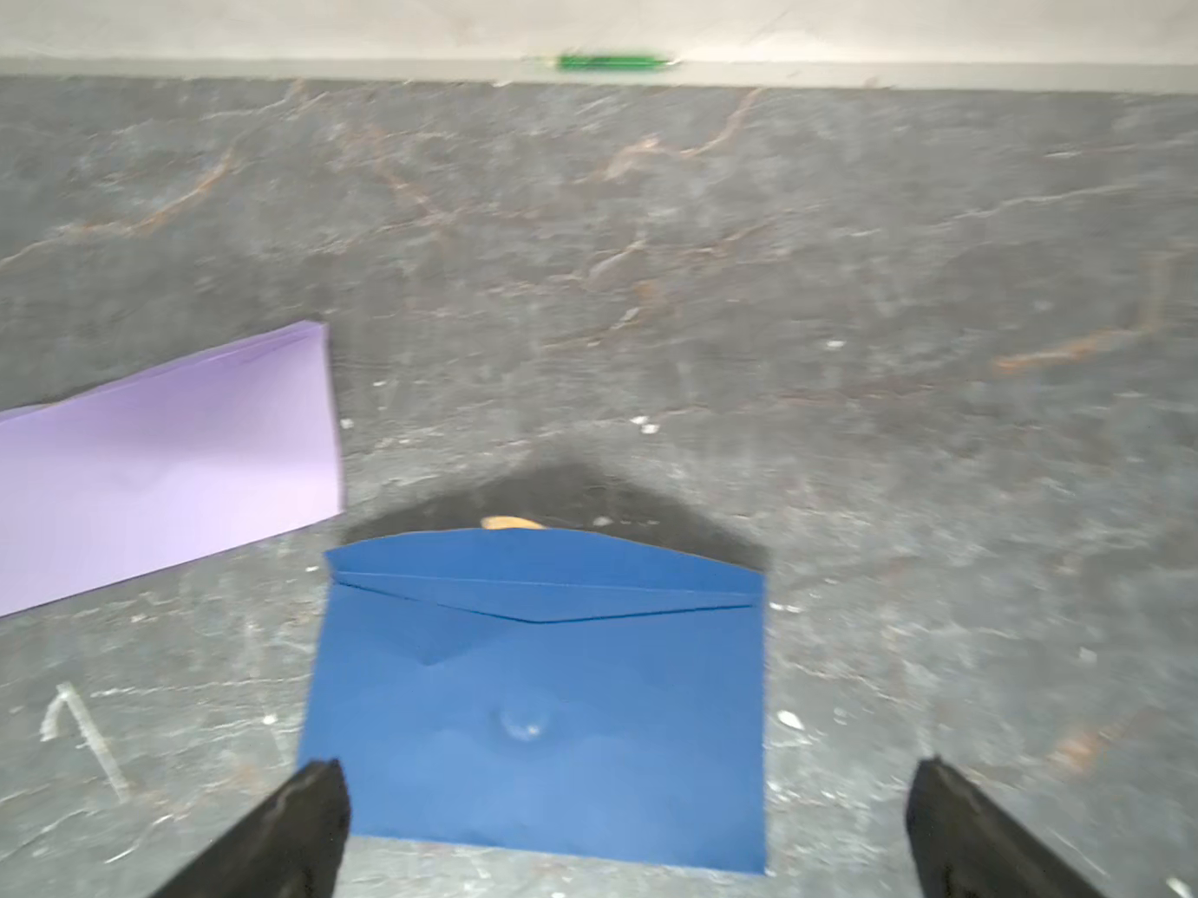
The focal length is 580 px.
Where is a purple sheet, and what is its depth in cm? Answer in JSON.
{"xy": [189, 460], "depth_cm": 32.1}
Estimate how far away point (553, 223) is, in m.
0.345
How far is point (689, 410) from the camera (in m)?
0.307
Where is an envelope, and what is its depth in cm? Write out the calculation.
Location: (536, 695)
Edge pixels: (315, 667), (762, 711)
Span in pixels = √((762 − 315)² + (711 − 667)²) = 449 px
Actual span ≈ 21.6 cm
Depth = focal length × actual span ÷ span in pixels = 580 × 21.6 ÷ 449 = 27.9 cm
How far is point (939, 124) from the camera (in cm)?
34.3
